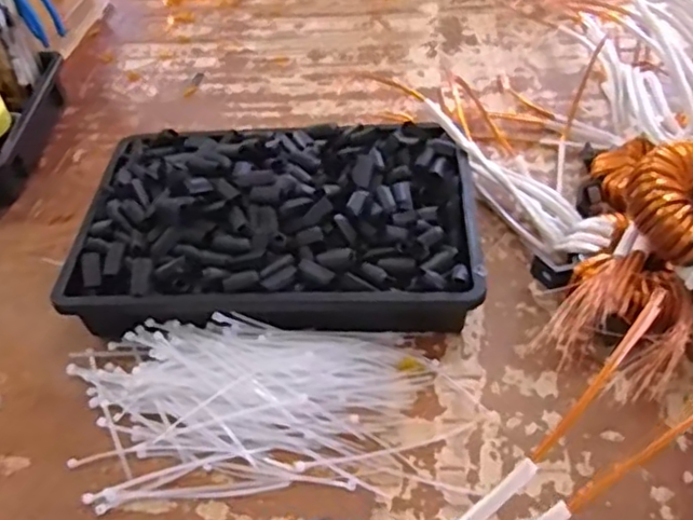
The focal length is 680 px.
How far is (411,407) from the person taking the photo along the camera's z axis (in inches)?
21.67

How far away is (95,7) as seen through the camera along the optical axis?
107.9 cm

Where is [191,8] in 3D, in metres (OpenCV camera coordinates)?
(-0.242, -0.394, 1.060)

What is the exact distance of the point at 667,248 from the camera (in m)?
0.526

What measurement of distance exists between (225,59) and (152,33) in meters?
0.149

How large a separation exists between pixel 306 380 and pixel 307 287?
7.7 cm

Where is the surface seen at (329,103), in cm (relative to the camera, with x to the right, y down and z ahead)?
(-2.1, -19.6, 84.8)

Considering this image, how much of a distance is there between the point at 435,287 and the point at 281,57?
516 millimetres

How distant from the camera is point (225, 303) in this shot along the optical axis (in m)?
0.566

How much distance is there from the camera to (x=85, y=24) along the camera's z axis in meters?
1.040

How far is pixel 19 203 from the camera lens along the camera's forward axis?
2.497 feet

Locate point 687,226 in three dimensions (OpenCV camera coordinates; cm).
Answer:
(25.8, -2.6, 51.3)

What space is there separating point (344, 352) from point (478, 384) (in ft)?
0.374

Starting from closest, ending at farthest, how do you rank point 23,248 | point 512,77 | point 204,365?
point 204,365 < point 23,248 < point 512,77

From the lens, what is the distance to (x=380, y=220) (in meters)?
0.601

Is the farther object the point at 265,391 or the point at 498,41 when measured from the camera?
the point at 498,41

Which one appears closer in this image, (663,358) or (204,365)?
(663,358)

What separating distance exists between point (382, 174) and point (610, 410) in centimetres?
28.9

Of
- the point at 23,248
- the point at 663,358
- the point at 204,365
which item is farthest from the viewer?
the point at 23,248

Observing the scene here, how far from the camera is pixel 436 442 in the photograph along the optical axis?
0.529m

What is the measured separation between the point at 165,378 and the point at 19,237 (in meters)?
0.284

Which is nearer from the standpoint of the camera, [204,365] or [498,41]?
[204,365]

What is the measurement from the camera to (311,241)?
592 mm
